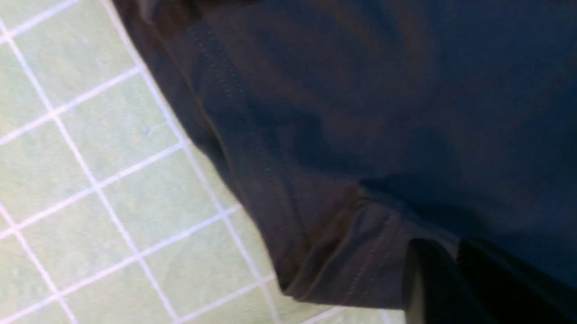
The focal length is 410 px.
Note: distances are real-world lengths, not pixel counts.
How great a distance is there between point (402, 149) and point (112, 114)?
137 mm

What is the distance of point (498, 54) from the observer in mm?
187

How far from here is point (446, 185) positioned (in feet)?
0.64

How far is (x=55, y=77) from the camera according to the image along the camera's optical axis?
186mm

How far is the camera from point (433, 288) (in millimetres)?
93

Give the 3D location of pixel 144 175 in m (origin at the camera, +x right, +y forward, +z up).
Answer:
(-0.070, 0.195, -0.004)

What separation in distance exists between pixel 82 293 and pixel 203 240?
0.07m

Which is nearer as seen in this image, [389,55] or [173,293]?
[389,55]

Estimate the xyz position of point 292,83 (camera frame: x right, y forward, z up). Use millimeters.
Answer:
(1, 186, 39)

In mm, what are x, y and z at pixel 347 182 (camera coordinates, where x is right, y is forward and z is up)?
(28, 195, -7)

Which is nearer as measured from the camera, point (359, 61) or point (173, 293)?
point (359, 61)

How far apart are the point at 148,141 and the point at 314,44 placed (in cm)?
8.9

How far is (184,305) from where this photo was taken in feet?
0.68

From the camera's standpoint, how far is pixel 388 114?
0.624ft

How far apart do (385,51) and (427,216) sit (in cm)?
8.1

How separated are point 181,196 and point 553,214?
0.18m

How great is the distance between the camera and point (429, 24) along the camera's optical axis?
18.4cm

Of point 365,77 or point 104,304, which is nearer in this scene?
point 365,77

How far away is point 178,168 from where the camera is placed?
0.20m

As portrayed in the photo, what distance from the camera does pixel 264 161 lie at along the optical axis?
19.1cm
